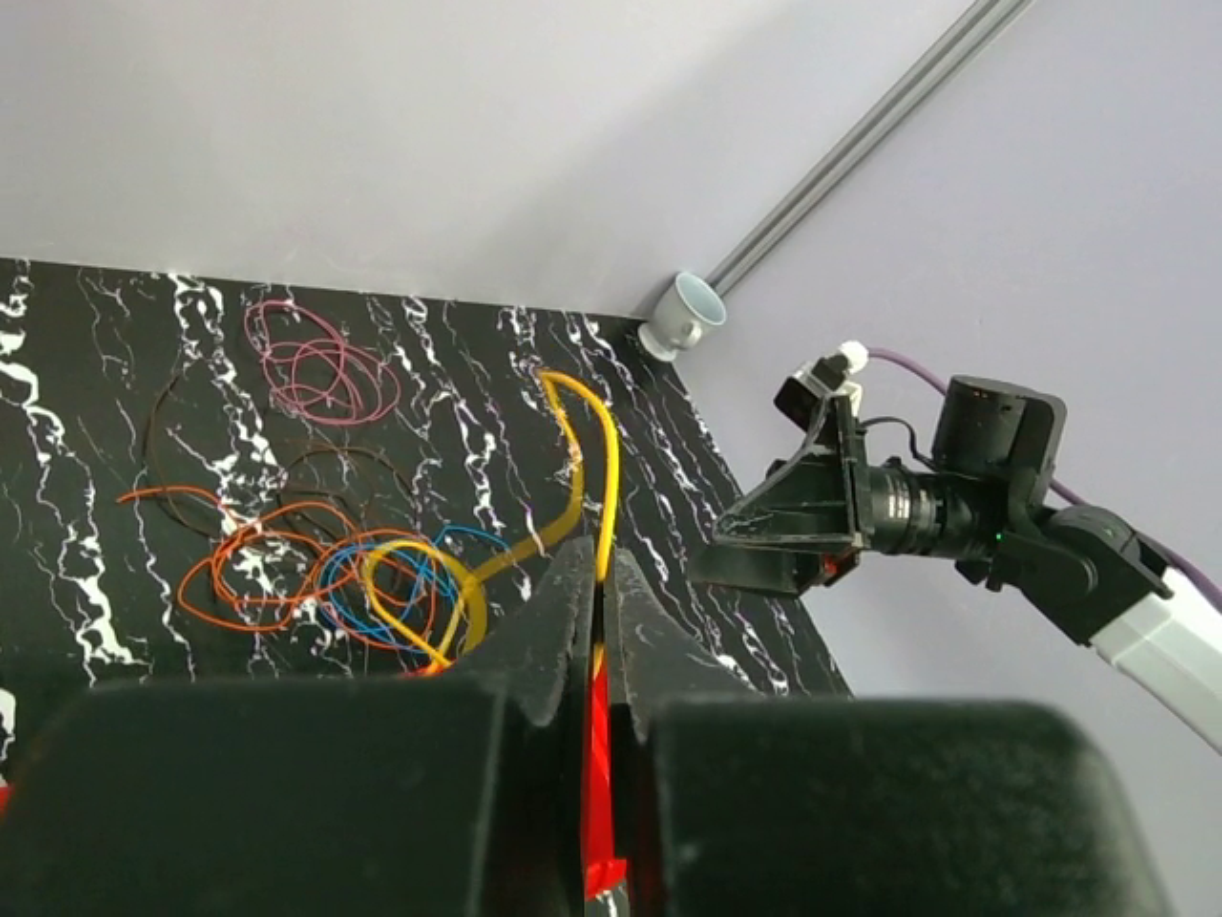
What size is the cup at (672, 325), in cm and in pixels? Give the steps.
Actual size ≈ 11.9 cm
Edges: (647, 351), (711, 288)
Apparent size = √((711 - 647)² + (351 - 288)²) = 90 px
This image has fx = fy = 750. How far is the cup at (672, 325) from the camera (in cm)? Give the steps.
Distance = focal length × actual size / apparent size = 750 × 11.9 / 90 = 99.2 cm
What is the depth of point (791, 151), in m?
0.851
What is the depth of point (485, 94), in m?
0.604
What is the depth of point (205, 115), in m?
0.517
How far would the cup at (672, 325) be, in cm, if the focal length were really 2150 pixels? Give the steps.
Distance = focal length × actual size / apparent size = 2150 × 11.9 / 90 = 284.3 cm
